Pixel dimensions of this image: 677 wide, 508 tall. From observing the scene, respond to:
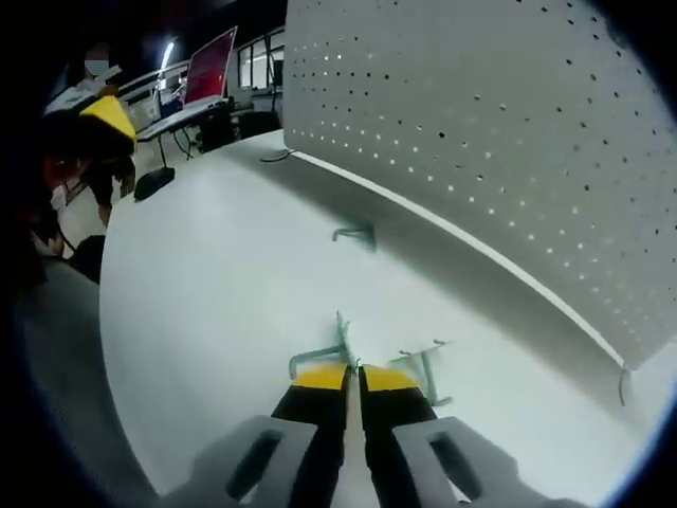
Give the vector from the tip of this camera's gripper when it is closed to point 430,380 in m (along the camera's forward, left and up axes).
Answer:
(-0.003, -0.040, -0.024)

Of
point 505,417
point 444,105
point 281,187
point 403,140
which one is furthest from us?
point 281,187

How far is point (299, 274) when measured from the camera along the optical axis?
0.600ft

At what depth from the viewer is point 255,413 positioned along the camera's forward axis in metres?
0.103

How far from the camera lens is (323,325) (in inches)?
6.00

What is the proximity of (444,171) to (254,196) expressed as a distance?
23.4 centimetres

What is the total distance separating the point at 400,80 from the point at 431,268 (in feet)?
0.659

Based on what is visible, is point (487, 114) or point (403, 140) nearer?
point (487, 114)

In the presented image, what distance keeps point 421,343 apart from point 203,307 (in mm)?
171

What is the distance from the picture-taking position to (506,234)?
7.52 inches

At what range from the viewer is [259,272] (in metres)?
0.181

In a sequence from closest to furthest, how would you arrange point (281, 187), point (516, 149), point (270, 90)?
point (516, 149), point (281, 187), point (270, 90)

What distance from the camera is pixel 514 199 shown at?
0.549 feet

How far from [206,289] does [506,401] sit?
0.841 feet

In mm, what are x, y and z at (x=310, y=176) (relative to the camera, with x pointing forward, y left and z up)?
(312, 61, 124)

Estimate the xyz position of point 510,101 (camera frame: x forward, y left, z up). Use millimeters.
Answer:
(119, -138, 137)

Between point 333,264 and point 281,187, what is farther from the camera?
point 281,187

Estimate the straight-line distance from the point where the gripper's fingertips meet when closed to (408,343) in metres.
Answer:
0.035

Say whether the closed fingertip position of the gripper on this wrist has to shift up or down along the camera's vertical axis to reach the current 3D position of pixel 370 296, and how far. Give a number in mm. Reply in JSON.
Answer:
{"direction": "up", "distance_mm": 26}

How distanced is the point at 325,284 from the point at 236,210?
159 mm

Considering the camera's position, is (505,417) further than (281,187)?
No

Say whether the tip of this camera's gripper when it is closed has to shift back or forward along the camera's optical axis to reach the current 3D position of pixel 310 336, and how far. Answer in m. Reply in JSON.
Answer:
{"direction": "forward", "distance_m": 0.018}

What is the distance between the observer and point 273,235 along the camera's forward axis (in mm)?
215

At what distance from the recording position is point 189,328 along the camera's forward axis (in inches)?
5.31

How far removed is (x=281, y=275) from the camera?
181mm

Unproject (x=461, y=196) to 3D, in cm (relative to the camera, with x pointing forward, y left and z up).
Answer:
(21.0, -11.7, 6.7)

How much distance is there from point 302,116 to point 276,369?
1.160 ft
